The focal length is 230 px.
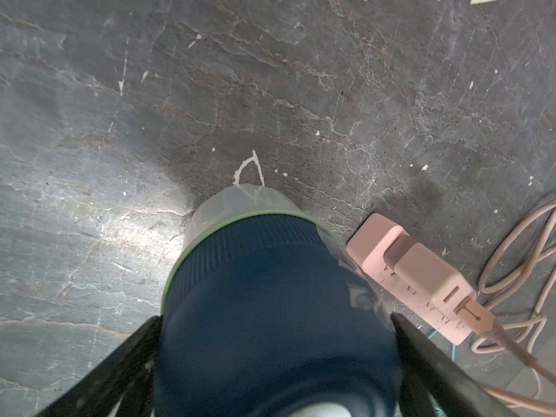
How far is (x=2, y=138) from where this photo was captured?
0.354 feet

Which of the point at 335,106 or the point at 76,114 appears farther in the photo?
the point at 335,106

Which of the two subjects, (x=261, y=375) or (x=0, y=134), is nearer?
(x=261, y=375)

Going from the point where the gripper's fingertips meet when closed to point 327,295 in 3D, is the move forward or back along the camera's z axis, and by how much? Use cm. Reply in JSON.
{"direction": "back", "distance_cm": 2.4}

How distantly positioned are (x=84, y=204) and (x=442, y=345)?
17.62 inches

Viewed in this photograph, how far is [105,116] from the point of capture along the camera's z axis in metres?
0.118

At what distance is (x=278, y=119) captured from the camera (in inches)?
5.78

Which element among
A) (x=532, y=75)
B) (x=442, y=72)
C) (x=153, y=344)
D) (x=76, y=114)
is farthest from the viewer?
(x=532, y=75)

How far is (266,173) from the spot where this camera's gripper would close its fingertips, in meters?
0.092

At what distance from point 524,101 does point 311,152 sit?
0.723ft

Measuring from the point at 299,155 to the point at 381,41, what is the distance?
0.087 m

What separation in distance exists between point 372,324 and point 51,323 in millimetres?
191

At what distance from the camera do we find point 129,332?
169 mm

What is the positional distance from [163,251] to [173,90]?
0.306 ft

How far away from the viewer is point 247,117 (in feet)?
0.461

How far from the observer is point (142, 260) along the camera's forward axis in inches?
5.99

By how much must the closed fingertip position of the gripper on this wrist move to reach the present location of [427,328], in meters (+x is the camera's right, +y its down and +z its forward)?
(0.196, 0.100, 0.214)

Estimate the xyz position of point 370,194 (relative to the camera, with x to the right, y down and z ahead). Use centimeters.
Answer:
(7.7, -1.1, 19.5)

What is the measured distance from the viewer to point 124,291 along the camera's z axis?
0.156 metres

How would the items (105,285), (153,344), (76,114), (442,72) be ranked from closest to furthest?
1. (153,344)
2. (76,114)
3. (105,285)
4. (442,72)

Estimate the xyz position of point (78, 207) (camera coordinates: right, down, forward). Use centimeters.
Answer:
(-11.1, 0.0, 12.9)

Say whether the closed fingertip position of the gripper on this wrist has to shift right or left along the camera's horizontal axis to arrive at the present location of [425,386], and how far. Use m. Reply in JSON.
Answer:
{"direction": "right", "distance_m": 0.049}

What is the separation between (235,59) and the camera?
127mm

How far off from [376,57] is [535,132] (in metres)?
0.217

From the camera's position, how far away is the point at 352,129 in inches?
6.57

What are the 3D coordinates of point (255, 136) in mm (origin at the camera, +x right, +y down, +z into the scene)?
(-14, -43, 146)

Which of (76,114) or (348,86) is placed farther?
(348,86)
